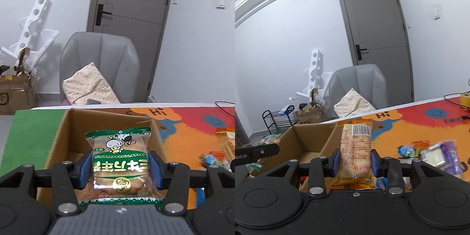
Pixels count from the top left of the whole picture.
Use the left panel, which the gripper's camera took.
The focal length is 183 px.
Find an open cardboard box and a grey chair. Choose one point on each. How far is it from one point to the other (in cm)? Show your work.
Open cardboard box: pixel (60, 136), depth ≈ 26.5 cm
Grey chair: pixel (98, 65), depth ≈ 110.4 cm
Offset across the image ≈ 32.6 cm
Depth offset = 110.4 − 26.5 = 83.9 cm
Straight-line distance = √(offset across the image² + depth offset²) = √(32.6² + 83.9²) = 90.0 cm
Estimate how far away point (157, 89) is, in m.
2.167
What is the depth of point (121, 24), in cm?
183.2
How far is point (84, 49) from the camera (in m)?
1.043
